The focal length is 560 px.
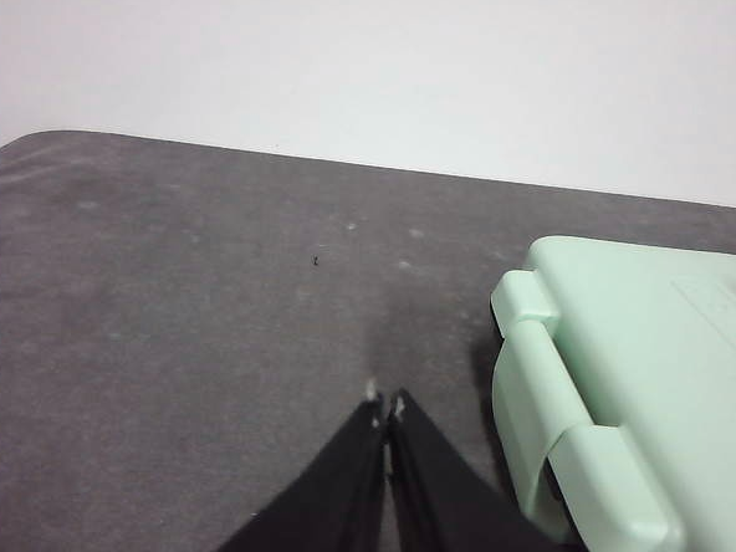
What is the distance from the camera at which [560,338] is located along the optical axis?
28.1 centimetres

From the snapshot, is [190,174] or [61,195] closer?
[61,195]

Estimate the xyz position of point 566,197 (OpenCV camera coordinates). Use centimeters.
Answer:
(24.9, -9.9, 70.2)

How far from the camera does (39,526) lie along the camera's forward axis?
9.52 inches

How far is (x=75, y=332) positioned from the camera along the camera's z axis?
35.6 cm

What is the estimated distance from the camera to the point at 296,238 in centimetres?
50.7

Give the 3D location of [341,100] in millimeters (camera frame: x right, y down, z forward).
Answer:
(-32, -211, 678)

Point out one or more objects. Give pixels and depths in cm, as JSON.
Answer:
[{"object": "griddle", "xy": [639, 399], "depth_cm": 22.0}]

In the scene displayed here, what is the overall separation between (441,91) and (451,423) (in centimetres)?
46.7

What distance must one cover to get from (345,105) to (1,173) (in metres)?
0.363

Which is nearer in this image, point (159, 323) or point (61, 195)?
point (159, 323)

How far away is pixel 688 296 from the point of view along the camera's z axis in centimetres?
29.9

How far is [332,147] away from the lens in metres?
0.708

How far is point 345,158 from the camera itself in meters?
0.715

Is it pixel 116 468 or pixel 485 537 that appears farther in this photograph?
pixel 116 468

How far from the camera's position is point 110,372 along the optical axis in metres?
0.329

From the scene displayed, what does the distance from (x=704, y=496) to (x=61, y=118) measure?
74.1 cm

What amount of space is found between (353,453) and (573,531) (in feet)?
0.458
